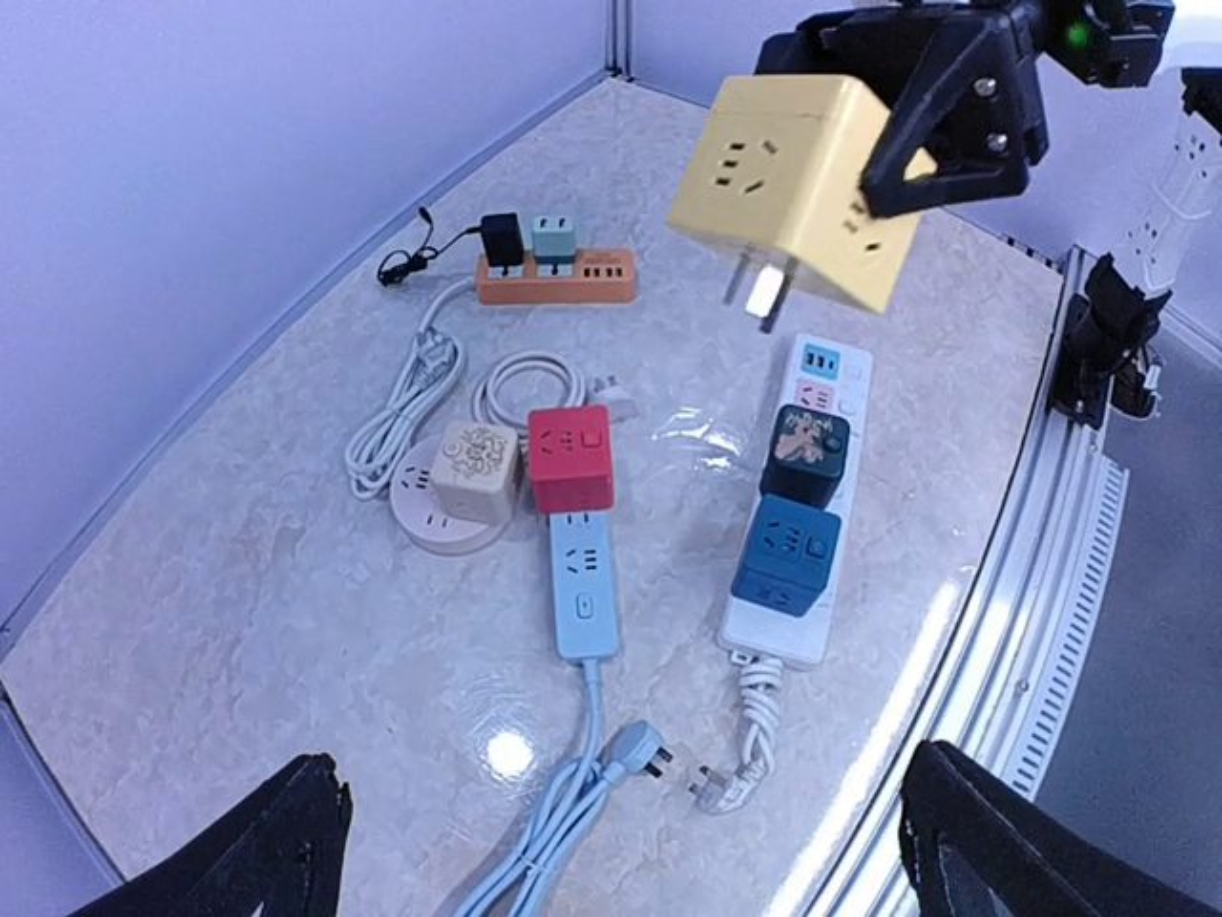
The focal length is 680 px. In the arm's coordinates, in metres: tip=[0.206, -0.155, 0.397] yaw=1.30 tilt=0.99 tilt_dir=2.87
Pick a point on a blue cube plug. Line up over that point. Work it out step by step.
Blue cube plug: pixel (783, 577)
Going straight down, the gripper lands at: (624, 814)
Offset right in the picture ≈ 0.108 m
Offset up in the picture ≈ 0.145 m
Picture right, in the arm's axes = (cos(yaw), sin(yaw)) = (cos(1.30), sin(1.30)) = (0.267, 0.964)
Picture up, in the arm's axes = (-sin(yaw), cos(yaw)) = (-0.964, 0.267)
Move = offset right × picture right + offset up × picture up = 0.108 × (0.267, 0.964) + 0.145 × (-0.964, 0.267) = (-0.111, 0.143) m
New position = tip + move = (0.206, -0.155) + (-0.111, 0.143) = (0.095, -0.012) m
Distance to move = √((-0.111)² + 0.143²) = 0.181 m
Lined up before moving (within 0.02 m)? 0.181 ≥ 0.02, so no
